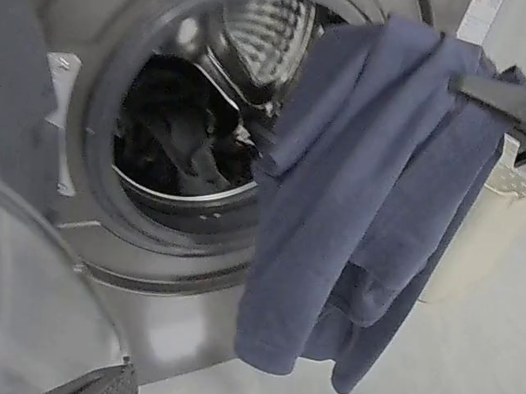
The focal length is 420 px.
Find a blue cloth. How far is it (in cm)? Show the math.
Location: (373, 168)
Endpoints: (262, 154), (445, 247)
Size in pixels = sqrt((445 - 262)^2 + (247 - 154)^2) = 205 px
Real size ≈ 15.2 cm
Depth = focal length * real size / size in pixels = 420 * 15.2 / 205 = 31.1 cm
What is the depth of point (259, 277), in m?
0.320
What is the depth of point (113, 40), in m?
0.293
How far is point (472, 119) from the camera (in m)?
0.278
